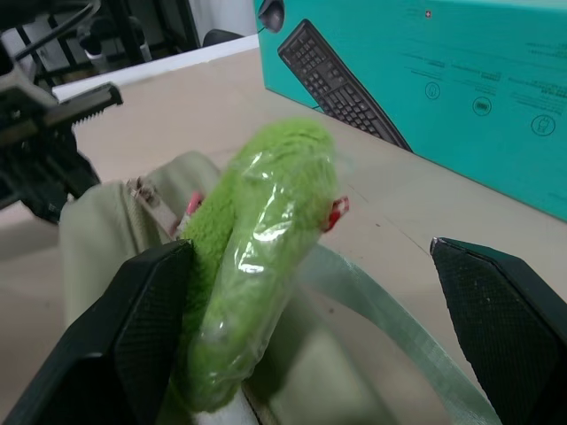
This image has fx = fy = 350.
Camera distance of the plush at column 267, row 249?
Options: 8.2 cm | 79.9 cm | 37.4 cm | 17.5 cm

8.2 cm

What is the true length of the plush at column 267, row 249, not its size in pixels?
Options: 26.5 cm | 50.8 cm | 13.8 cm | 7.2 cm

7.2 cm

